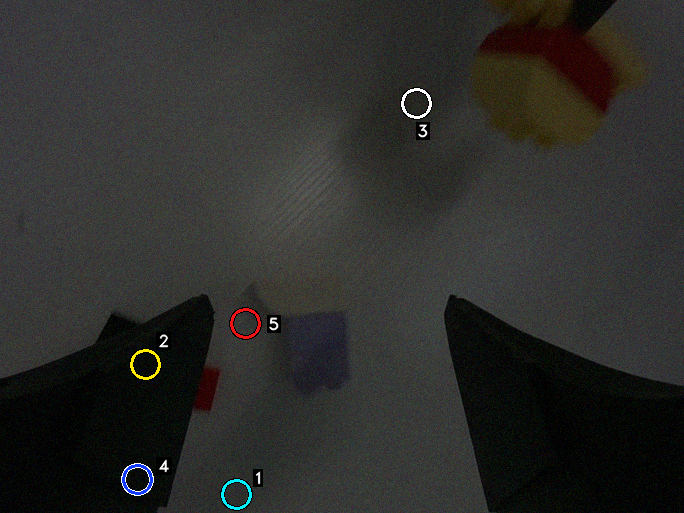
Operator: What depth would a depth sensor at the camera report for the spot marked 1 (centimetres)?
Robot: 24.4 centimetres
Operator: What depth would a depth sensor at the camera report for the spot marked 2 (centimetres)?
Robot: 10.2 centimetres
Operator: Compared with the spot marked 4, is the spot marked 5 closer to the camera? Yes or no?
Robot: no
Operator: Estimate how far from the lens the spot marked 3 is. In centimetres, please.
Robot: 28.3 centimetres
